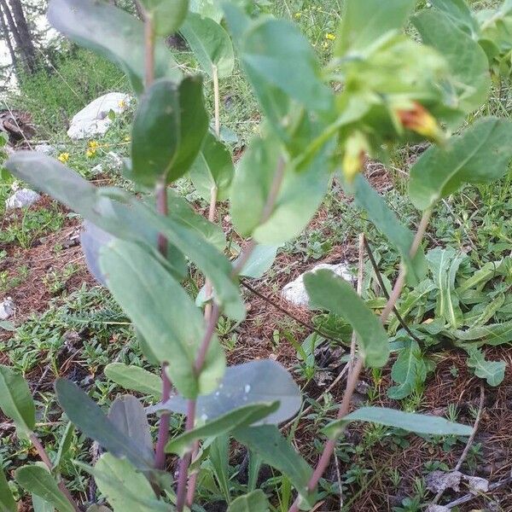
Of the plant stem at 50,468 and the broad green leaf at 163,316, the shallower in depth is the broad green leaf.
